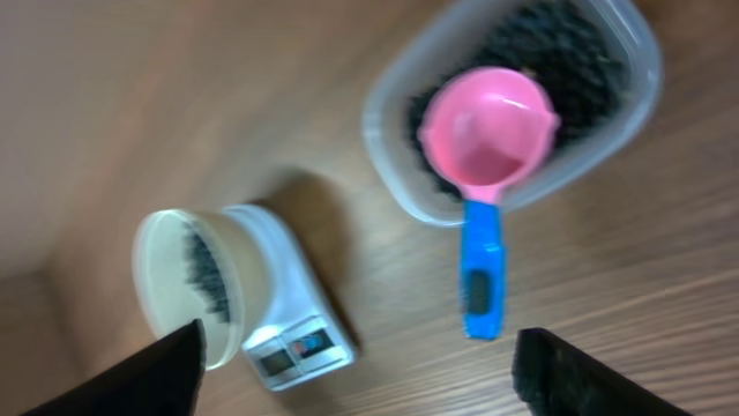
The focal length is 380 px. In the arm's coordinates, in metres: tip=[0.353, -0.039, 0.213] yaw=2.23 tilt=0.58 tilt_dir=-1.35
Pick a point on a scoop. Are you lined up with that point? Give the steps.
Scoop: at (491, 121)
Where the gripper would land: (495, 225)
Gap right in the picture ≈ -0.013 m
Gap up in the picture ≈ 0.061 m
Picture right, in the arm's axes = (cos(yaw), sin(yaw)) = (cos(2.23), sin(2.23)) = (-0.612, 0.790)
Picture up, in the arm's axes = (-sin(yaw), cos(yaw)) = (-0.790, -0.612)
Move = gap right × picture right + gap up × picture up = -0.013 × (-0.612, 0.790) + 0.061 × (-0.790, -0.612) = (-0.040, -0.048) m
New position = tip + move = (0.353, -0.039) + (-0.040, -0.048) = (0.313, -0.087) m
Length of the move = √((-0.040)² + (-0.048)²) = 0.062 m
Lined up (within 0.02 m)? 0.062 ≥ 0.02, so no
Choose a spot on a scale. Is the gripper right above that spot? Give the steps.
Scale: at (298, 347)
Where the gripper would land: (495, 225)
Gap right in the picture ≈ -0.216 m
Gap up in the picture ≈ -0.183 m
Picture right, in the arm's axes = (cos(yaw), sin(yaw)) = (cos(2.23), sin(2.23)) = (-0.612, 0.790)
Picture up, in the arm's axes = (-sin(yaw), cos(yaw)) = (-0.790, -0.612)
Move = gap right × picture right + gap up × picture up = -0.216 × (-0.612, 0.790) + (-0.183) × (-0.790, -0.612) = (0.277, -0.059) m
New position = tip + move = (0.353, -0.039) + (0.277, -0.059) = (0.630, -0.098) m
Length of the move = √(0.277² + (-0.059)²) = 0.283 m
Lined up (within 0.02 m)? 0.283 ≥ 0.02, so no
